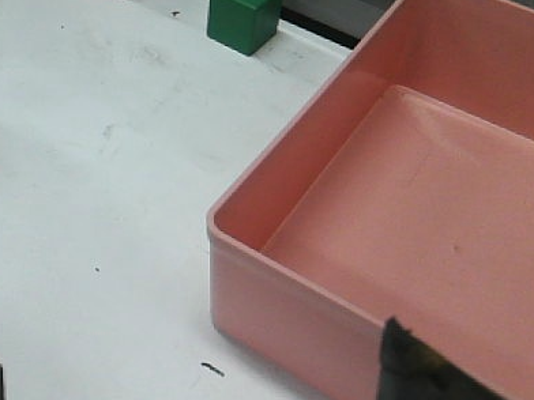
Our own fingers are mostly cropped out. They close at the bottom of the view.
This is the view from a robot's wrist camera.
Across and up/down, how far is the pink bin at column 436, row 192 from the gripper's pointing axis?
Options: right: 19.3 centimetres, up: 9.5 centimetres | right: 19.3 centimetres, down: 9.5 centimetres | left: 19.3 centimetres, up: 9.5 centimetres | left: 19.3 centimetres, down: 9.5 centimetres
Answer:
right: 19.3 centimetres, down: 9.5 centimetres
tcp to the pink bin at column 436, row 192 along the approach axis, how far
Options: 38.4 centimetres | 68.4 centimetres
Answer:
38.4 centimetres
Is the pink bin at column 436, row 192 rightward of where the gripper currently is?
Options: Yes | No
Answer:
Yes
